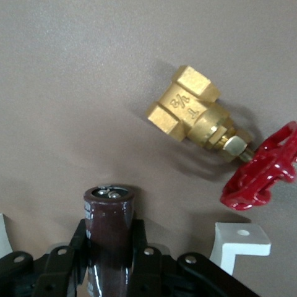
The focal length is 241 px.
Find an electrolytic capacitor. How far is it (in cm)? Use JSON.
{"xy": [109, 230], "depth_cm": 13.1}
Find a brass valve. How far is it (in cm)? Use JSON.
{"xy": [192, 111], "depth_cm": 12.2}
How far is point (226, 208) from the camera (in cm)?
15.2
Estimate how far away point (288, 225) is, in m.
0.149
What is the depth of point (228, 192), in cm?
11.8
